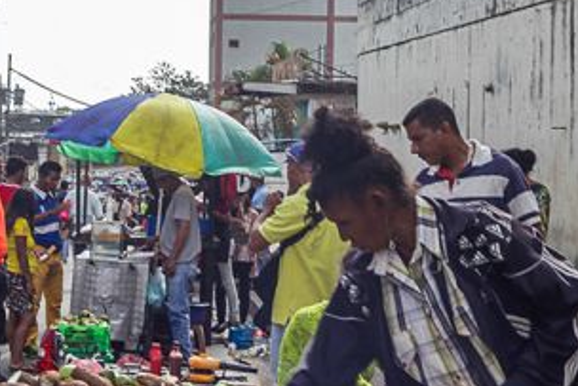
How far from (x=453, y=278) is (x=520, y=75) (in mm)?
13247

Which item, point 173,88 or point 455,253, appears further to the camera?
point 173,88

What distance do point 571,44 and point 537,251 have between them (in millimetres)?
11442

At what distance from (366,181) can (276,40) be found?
75879mm

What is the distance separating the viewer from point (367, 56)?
26.4 m

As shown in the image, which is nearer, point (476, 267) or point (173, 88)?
point (476, 267)

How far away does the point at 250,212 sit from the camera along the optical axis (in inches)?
789

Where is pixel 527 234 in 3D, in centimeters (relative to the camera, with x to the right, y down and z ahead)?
(67, 12, 424)

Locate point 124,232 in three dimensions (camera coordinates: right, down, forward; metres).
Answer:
(-1.55, 0.38, 14.06)

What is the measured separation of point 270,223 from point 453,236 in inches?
214

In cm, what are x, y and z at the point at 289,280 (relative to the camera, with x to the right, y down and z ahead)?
(1, 56, 964)

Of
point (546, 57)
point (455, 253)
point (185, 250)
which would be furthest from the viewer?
point (546, 57)

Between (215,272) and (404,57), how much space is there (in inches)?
280

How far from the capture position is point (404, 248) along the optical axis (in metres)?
4.23

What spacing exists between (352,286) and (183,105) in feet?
27.7

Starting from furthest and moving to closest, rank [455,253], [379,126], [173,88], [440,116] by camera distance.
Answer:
1. [173,88]
2. [379,126]
3. [440,116]
4. [455,253]

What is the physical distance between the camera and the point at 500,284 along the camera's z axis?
416 centimetres

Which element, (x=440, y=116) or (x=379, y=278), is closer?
(x=379, y=278)

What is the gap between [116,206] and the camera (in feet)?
119

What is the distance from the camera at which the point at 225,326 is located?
18.1m

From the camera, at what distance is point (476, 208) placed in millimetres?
4237

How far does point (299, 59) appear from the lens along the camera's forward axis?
49826 mm

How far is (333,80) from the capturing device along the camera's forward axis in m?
34.3
